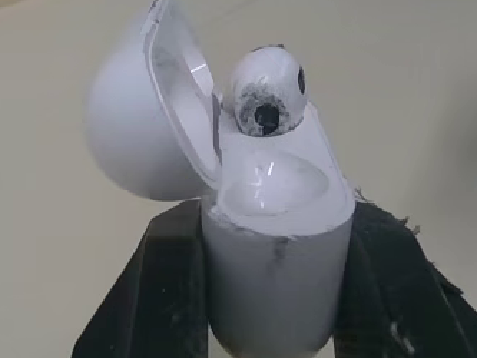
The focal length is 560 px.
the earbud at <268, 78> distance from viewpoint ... 3 inches
